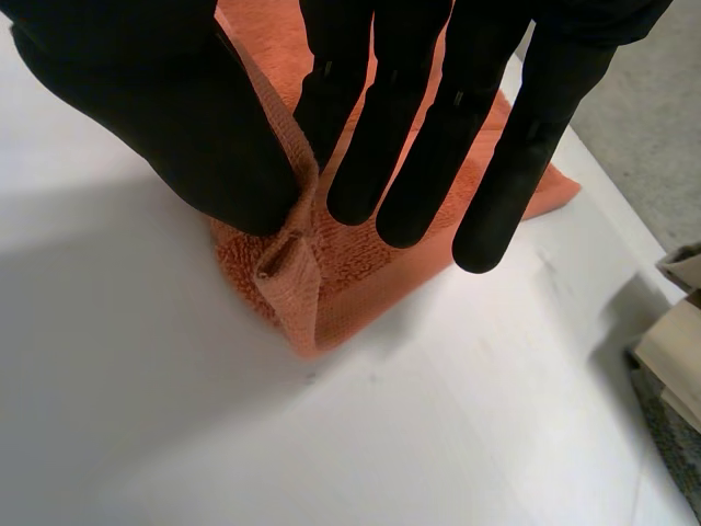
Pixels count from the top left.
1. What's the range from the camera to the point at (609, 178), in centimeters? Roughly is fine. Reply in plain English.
The distance between the lens and the point at (609, 178) is 58 centimeters.
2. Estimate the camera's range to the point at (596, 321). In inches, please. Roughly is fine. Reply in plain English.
In this image, the depth of the point at (596, 321) is roughly 11 inches.
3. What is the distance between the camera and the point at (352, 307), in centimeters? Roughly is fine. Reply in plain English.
In this image, the depth of the point at (352, 307) is roughly 15 centimeters.
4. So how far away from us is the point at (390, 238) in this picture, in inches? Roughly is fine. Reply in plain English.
The point at (390, 238) is at a depth of 5 inches.
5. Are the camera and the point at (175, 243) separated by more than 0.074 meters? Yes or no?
Yes.
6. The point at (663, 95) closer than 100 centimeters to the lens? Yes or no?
Yes.
